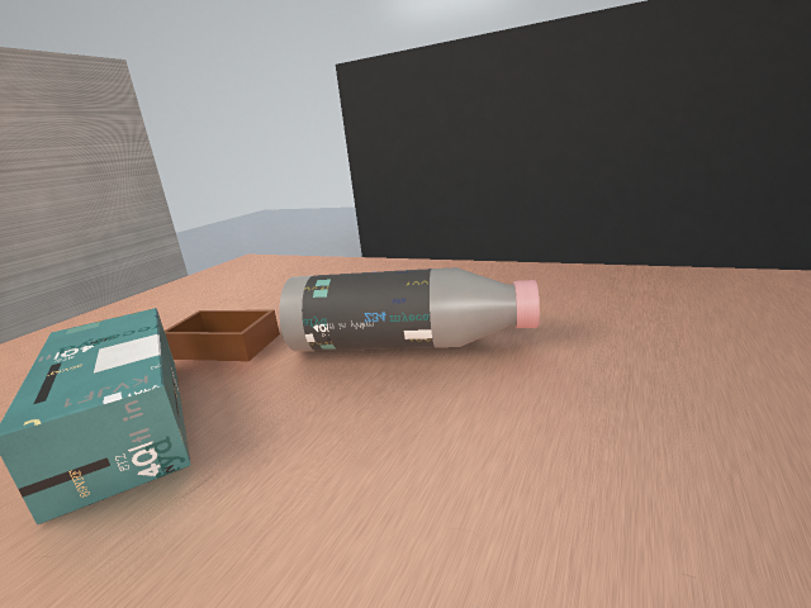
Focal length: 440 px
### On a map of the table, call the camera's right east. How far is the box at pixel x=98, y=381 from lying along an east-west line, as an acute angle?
around 60°

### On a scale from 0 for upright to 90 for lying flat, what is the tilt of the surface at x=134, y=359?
around 90°

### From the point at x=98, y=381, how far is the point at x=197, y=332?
around 0.11 m

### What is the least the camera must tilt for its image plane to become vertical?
around 21°

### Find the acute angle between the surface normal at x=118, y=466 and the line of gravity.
around 90°

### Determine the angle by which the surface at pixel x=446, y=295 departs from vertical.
around 38°

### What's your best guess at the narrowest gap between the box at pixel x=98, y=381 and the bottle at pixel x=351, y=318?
around 0.07 m

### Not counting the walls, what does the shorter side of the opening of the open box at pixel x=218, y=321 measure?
around 0.04 m

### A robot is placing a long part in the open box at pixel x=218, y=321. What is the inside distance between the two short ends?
around 0.06 m

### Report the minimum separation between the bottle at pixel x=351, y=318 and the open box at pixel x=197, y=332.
around 0.03 m

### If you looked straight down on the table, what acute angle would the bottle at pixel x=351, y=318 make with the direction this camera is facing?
around 80°

